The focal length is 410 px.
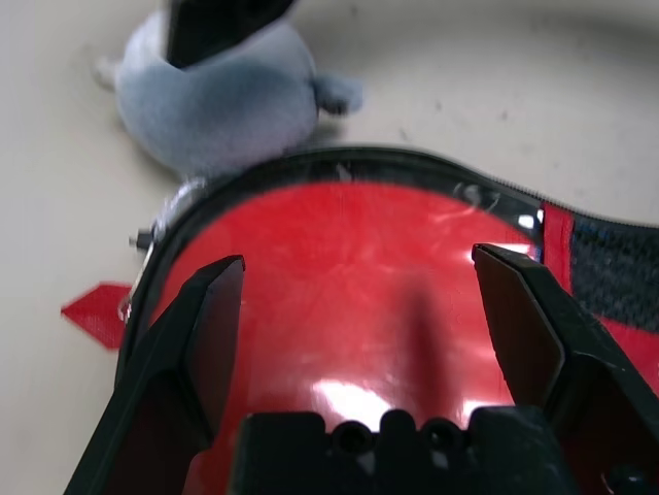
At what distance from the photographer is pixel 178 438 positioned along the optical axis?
0.082 meters

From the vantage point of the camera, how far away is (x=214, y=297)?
3.93 inches

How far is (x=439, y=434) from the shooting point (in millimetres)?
67

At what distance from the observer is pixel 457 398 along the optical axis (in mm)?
135

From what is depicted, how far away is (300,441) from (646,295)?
0.163 meters

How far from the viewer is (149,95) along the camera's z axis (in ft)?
0.548

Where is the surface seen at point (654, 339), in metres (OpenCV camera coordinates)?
(0.121, 0.033, 0.150)

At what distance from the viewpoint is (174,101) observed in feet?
0.547

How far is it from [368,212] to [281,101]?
6.0 cm

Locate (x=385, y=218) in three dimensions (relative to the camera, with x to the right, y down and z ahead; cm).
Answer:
(2.3, -1.3, 17.1)

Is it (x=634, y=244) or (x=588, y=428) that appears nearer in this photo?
(x=588, y=428)

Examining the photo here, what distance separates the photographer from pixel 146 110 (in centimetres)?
16.9

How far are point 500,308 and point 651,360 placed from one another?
3.39 inches

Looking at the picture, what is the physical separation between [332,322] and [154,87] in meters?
0.119

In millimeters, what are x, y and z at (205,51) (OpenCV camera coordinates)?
(-44, -70, 142)

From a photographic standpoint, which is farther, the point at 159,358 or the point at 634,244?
the point at 634,244

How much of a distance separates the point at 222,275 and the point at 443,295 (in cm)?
8.4

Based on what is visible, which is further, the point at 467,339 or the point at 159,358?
the point at 467,339

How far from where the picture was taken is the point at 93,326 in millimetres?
149

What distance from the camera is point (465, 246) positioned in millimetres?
164

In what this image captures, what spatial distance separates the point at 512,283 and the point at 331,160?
0.104 m
